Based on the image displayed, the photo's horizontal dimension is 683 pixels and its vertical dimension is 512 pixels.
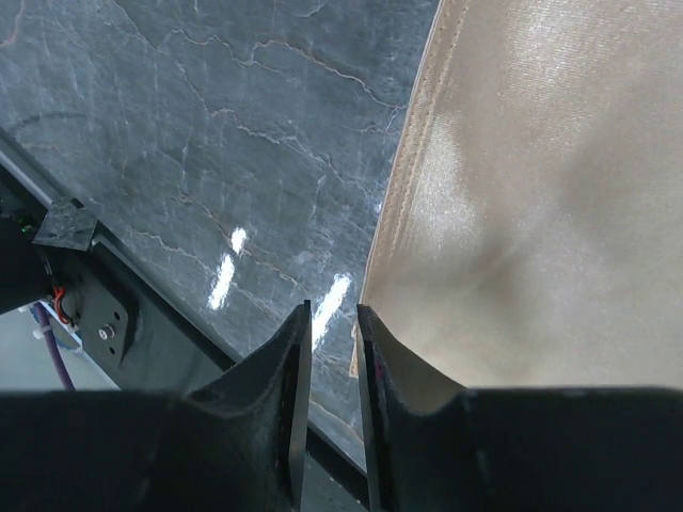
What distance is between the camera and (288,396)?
0.325ft

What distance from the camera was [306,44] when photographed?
5.75 inches

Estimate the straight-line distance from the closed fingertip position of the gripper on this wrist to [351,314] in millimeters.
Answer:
32

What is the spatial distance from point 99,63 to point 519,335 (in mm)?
231

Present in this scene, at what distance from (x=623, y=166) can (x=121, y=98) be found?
0.22 m

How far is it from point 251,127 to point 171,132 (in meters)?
0.05

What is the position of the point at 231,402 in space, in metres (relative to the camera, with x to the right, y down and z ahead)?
(-0.018, 0.024, 0.069)

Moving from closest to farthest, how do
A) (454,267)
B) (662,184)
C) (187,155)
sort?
1. (662,184)
2. (454,267)
3. (187,155)

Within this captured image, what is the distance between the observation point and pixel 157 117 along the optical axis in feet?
0.66

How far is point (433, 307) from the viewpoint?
0.514 feet

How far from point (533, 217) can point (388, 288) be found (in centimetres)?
6.0

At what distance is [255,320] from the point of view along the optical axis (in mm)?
217

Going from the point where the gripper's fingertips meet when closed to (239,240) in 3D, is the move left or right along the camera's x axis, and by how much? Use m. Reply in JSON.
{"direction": "left", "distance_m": 0.046}

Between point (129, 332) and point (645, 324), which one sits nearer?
point (645, 324)

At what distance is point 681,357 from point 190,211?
205 millimetres

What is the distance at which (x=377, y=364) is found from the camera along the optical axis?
0.10 meters

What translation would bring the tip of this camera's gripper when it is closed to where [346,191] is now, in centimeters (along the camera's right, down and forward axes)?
(0.4, -4.6, 1.0)

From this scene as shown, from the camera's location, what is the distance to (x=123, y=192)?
23.9cm

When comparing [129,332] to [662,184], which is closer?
[662,184]

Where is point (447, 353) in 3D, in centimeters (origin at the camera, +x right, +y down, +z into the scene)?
(4.2, 3.7, 16.0)

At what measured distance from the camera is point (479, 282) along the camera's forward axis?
5.65 inches

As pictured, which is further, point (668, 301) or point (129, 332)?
point (129, 332)

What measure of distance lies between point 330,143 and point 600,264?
0.10 m

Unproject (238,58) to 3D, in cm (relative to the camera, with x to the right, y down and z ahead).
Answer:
(-4.0, -7.9, 16.3)

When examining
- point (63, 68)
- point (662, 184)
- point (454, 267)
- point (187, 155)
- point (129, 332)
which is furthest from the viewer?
point (129, 332)

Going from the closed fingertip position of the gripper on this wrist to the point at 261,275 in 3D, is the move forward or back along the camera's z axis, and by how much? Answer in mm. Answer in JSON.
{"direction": "forward", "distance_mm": 52}

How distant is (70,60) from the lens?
22.0 centimetres
